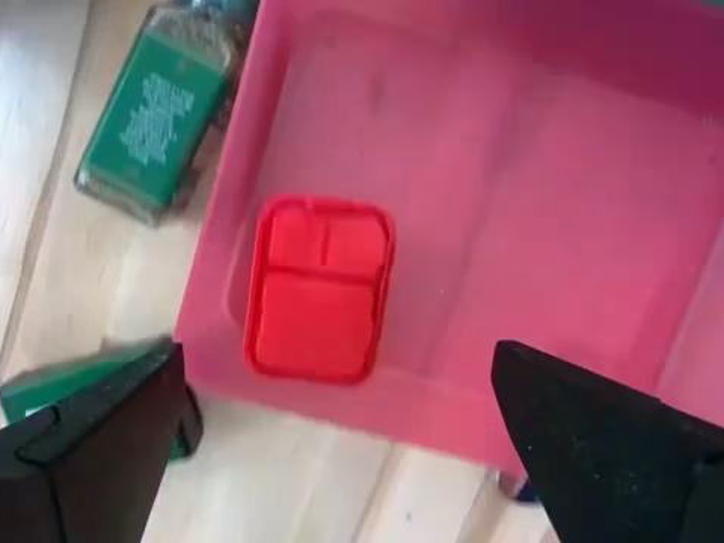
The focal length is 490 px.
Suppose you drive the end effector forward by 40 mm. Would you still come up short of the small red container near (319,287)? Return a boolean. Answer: true
